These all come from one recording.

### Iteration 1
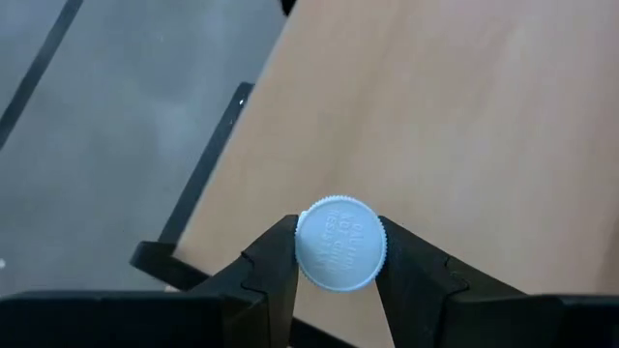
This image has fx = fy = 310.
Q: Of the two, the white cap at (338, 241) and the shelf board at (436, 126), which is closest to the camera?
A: The white cap.
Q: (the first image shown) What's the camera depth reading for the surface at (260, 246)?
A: 0.079m.
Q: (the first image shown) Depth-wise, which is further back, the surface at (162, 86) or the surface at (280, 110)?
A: The surface at (162, 86).

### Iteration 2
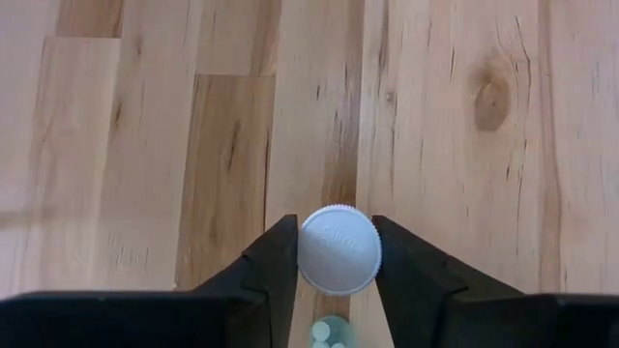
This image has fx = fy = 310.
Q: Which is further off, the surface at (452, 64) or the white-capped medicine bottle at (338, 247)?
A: The surface at (452, 64).
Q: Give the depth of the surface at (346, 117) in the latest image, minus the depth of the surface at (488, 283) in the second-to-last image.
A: 0.096m.
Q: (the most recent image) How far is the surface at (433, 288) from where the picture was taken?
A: 0.063m.
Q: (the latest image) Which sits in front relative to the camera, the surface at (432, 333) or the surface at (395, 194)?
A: The surface at (432, 333).
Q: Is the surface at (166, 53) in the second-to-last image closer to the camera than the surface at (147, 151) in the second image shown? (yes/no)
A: No.
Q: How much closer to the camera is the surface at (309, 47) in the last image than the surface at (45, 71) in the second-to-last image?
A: 0.980m.
